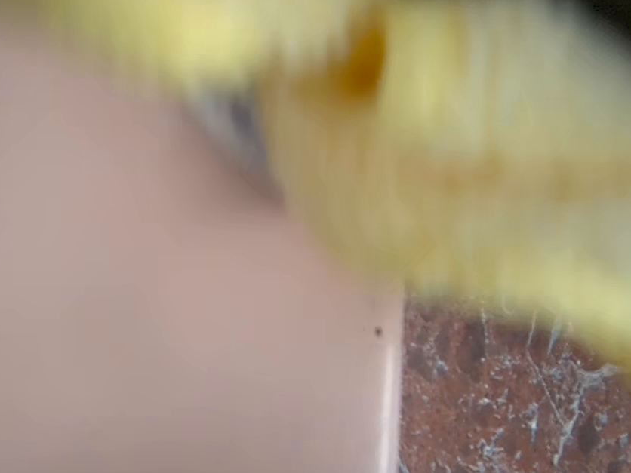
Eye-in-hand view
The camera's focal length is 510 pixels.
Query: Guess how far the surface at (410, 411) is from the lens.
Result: 0.149 meters
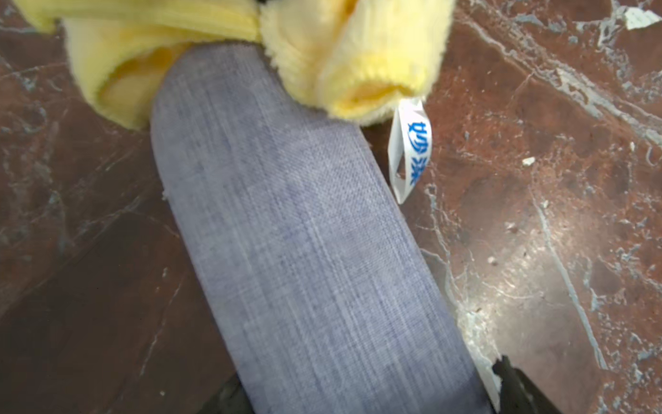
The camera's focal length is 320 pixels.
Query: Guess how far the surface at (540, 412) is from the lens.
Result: 0.064 meters
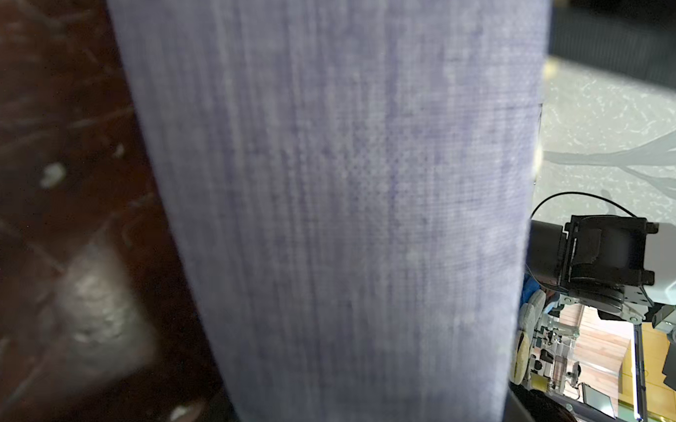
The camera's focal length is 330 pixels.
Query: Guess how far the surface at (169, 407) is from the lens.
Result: 0.084 meters
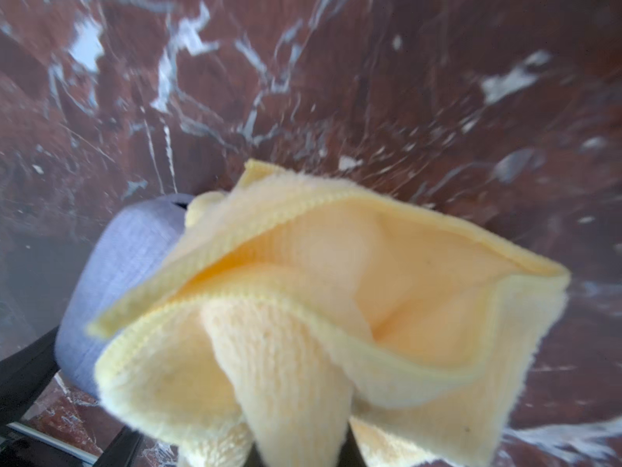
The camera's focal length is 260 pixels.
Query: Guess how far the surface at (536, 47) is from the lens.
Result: 0.073 meters
